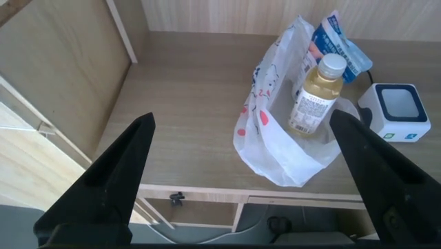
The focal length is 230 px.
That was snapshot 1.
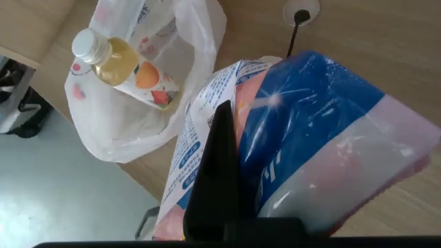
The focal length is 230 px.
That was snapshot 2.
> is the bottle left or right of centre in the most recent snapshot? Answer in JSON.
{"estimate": "left"}
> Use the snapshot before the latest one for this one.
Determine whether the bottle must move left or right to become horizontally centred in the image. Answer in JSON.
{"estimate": "left"}
